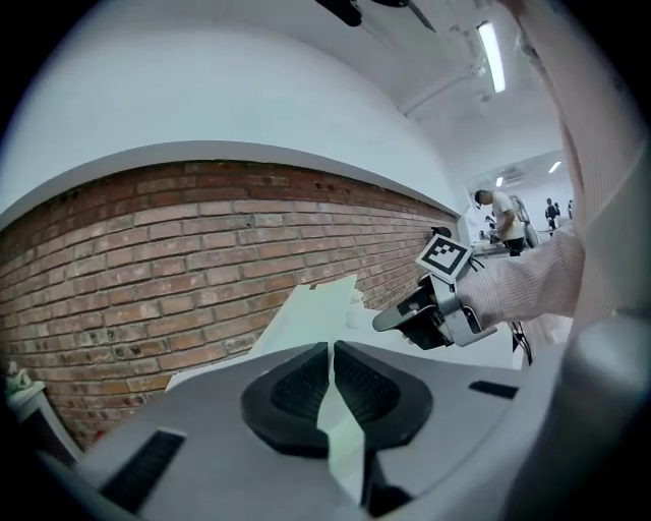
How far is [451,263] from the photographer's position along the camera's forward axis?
18.1 cm

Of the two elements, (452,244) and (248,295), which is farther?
(248,295)

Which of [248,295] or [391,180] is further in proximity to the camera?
[391,180]

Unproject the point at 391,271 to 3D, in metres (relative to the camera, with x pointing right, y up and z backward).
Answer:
(0.398, -0.055, -0.927)

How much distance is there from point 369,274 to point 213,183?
815 mm

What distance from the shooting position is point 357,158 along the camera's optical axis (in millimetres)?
655

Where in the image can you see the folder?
(345, 437)

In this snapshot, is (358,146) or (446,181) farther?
(446,181)

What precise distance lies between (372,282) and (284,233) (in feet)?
1.73

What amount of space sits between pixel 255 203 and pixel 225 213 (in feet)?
0.39

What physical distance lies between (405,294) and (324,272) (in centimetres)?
67.6

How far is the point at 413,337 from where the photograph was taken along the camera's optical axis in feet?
0.76

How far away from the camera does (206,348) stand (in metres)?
0.38

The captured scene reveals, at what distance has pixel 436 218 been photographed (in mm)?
1665

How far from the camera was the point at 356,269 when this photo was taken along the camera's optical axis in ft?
2.50

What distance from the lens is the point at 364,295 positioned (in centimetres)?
77.1

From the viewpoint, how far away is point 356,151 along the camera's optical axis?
656 millimetres

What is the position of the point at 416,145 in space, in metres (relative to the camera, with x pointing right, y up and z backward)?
(0.868, 1.154, -1.164)
